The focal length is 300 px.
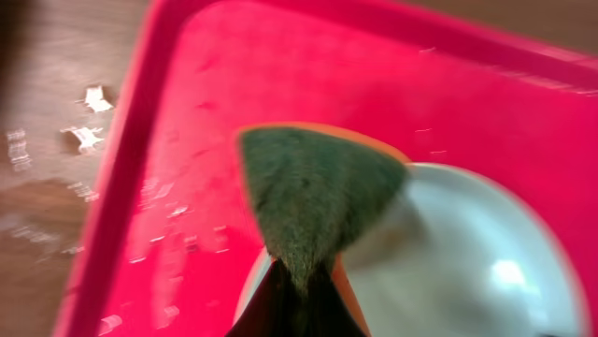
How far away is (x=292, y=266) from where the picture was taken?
8.1cm

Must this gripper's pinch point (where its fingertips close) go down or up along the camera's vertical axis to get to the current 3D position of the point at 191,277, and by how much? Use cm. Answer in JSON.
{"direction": "down", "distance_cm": 2.3}

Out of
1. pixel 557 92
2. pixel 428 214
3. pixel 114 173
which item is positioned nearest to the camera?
pixel 114 173

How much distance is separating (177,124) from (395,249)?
14.1cm

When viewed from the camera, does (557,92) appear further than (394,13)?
Yes

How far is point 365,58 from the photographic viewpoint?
18.4 cm

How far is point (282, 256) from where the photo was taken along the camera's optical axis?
0.277 feet

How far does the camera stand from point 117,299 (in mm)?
154

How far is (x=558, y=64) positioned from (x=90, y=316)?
0.995 ft

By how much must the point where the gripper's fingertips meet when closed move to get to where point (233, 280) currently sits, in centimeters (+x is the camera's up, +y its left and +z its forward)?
(-2.6, 3.5, 6.7)

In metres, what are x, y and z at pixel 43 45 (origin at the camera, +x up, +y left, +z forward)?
(0.068, 0.141, 0.165)

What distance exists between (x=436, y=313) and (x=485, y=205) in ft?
0.225

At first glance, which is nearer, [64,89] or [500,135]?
[64,89]

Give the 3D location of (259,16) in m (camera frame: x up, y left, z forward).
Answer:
(0.090, 0.024, 0.178)

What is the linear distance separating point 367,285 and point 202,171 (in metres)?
0.112

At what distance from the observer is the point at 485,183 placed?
17.9cm

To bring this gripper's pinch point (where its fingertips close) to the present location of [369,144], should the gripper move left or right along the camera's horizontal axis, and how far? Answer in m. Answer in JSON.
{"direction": "right", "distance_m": 0.041}

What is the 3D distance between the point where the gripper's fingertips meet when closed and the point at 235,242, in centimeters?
7.7

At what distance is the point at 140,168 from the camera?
0.528 ft

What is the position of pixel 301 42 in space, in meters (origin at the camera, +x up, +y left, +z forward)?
(0.075, -0.001, 0.180)

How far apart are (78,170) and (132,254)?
5.3 centimetres

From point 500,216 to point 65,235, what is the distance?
0.794ft

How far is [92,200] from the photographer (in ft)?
0.524

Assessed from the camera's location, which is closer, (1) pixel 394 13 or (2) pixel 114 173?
(2) pixel 114 173

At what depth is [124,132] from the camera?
0.508ft

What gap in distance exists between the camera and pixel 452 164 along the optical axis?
0.184 m

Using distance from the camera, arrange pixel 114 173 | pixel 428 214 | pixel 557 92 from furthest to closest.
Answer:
pixel 557 92 > pixel 428 214 > pixel 114 173
